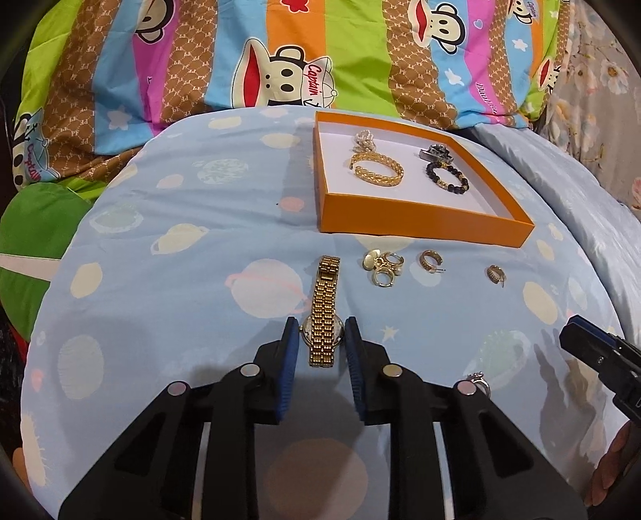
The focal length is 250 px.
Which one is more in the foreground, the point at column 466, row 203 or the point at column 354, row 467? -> The point at column 354, row 467, it seems.
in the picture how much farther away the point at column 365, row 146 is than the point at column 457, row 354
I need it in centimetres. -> Around 14.9 centimeters, I think.
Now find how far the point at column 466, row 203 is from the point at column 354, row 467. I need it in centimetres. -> Close to 25.7 centimeters.
